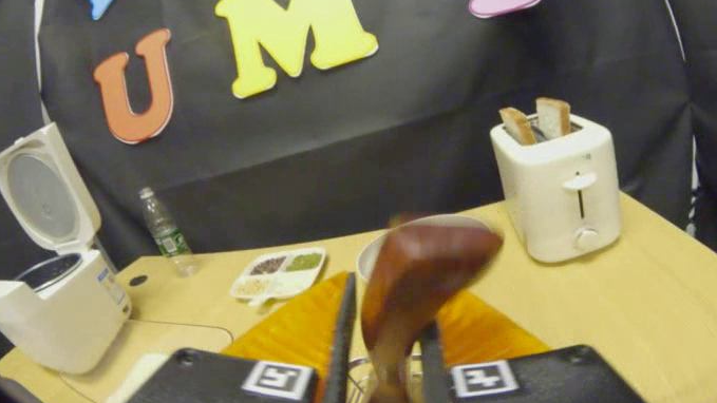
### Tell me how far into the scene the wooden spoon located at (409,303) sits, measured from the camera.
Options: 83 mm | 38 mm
83 mm

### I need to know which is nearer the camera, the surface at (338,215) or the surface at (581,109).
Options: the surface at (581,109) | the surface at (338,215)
the surface at (581,109)

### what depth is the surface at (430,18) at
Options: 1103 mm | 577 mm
577 mm

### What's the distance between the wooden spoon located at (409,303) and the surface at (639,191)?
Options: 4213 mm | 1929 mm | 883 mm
883 mm

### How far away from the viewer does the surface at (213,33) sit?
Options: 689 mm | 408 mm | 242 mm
689 mm

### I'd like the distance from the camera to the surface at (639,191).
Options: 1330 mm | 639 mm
639 mm

